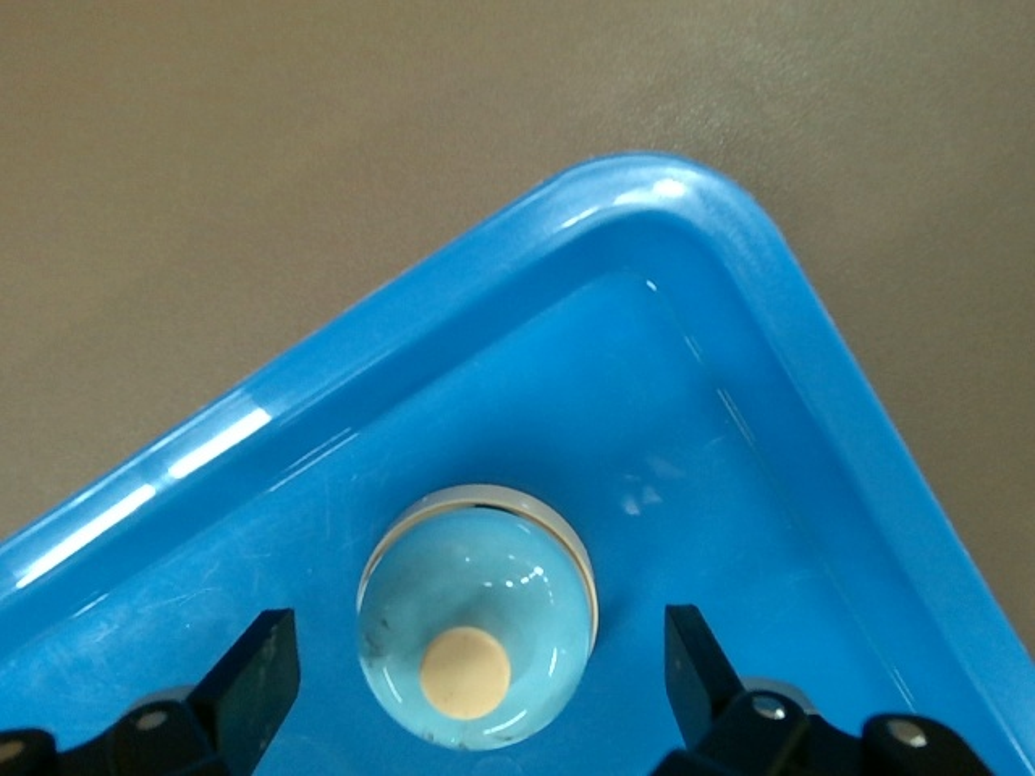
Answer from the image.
Judging by the image, how wide do you think the beige button at [464, 666] is? -> 1.9 cm
